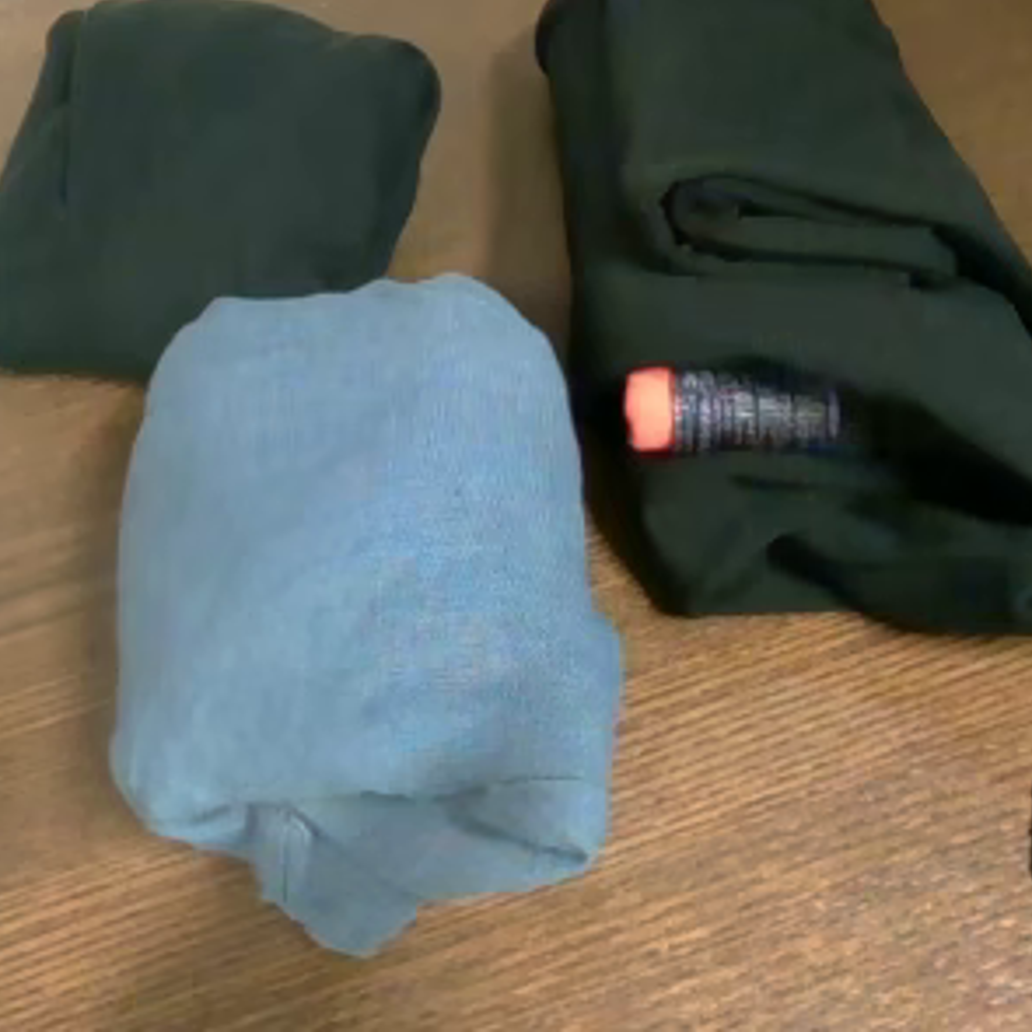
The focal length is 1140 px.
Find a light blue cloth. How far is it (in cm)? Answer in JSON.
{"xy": [365, 722], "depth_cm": 18.2}
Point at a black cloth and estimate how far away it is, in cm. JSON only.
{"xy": [785, 232], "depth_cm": 25.9}
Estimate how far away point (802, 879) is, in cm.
21.2
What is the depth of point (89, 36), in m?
0.322
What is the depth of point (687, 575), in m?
0.242
